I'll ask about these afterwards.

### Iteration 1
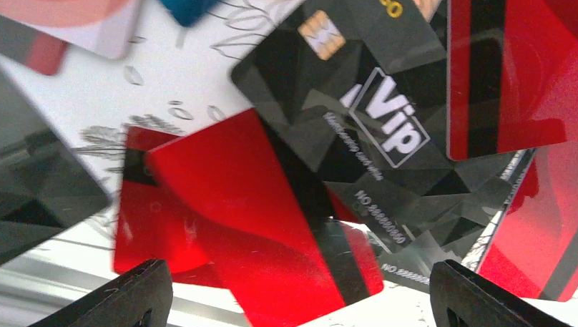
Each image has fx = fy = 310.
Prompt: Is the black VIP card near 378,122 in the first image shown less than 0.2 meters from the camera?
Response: Yes.

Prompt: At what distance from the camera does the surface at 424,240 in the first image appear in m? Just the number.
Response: 0.116


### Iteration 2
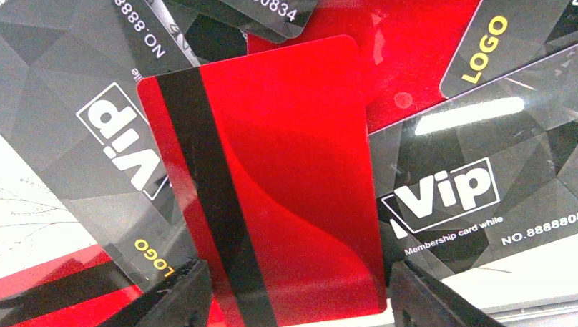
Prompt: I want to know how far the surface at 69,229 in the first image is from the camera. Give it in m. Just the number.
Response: 0.099

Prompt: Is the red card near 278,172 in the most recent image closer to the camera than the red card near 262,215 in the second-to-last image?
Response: Yes.

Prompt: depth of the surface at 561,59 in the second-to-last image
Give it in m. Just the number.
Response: 0.096

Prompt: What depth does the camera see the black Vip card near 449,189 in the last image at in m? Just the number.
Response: 0.085

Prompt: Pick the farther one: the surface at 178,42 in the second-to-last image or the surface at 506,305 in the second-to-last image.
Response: surface at 178,42 in the second-to-last image

